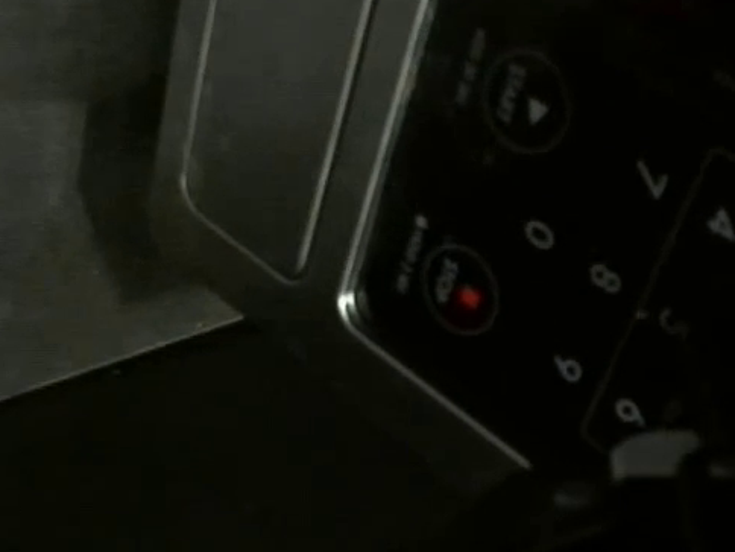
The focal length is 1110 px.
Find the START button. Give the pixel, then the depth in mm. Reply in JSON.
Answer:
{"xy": [527, 102], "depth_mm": 185}

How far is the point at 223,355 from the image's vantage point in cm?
34.8

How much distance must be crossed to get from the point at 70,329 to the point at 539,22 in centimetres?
17.7

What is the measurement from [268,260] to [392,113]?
4.9 centimetres

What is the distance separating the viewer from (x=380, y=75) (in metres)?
0.203

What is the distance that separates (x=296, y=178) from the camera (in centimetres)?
22.5

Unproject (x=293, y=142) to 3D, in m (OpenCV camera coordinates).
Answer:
(-0.014, -0.026, 0.223)

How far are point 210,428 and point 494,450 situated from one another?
134mm

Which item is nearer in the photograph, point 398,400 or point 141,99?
point 398,400

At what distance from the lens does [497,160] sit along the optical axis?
192mm

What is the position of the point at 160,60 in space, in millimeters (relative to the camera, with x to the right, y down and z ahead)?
(-48, -51, 276)

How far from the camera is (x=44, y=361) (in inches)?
12.17

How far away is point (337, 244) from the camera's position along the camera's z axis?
8.72 inches

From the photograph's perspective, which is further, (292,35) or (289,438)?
(289,438)

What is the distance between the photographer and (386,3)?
19.7 cm

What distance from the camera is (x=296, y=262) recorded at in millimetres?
231

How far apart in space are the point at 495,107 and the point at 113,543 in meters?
0.153

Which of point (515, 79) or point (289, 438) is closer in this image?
point (515, 79)
